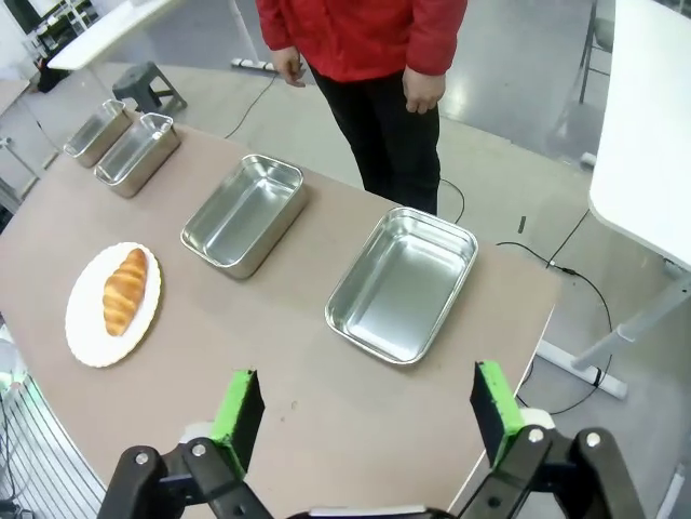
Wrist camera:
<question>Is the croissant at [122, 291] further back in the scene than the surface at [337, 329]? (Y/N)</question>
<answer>Y</answer>
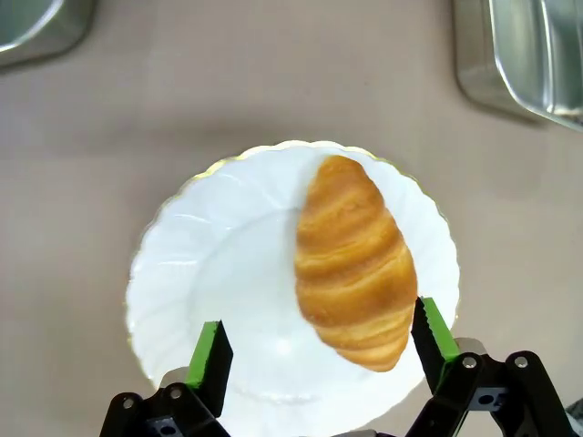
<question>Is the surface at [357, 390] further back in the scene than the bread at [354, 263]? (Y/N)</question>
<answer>Y</answer>
